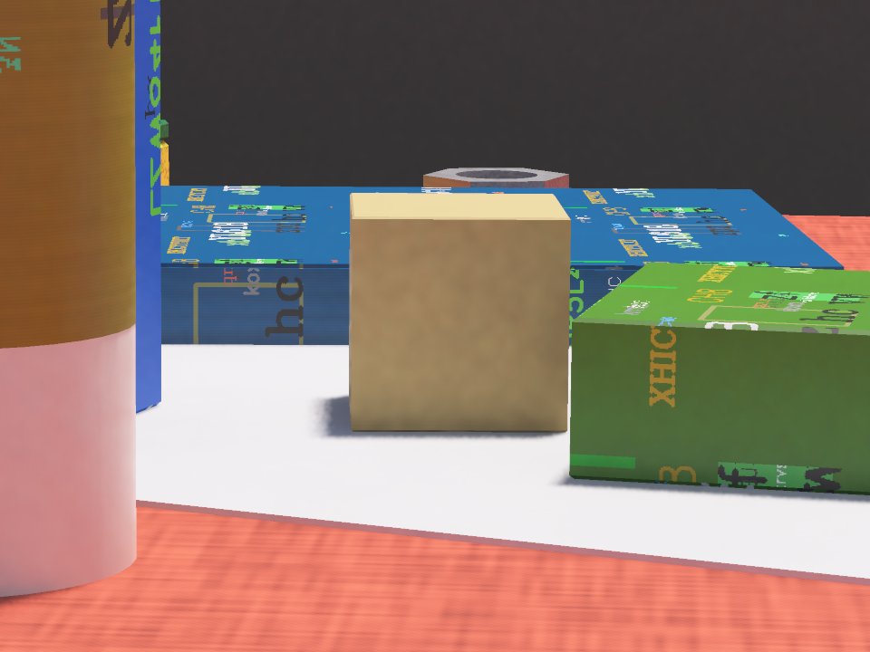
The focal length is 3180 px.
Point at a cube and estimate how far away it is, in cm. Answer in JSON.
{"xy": [459, 312], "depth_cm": 63.9}
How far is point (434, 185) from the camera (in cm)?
94.7
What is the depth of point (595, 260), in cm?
76.1
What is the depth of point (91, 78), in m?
0.504
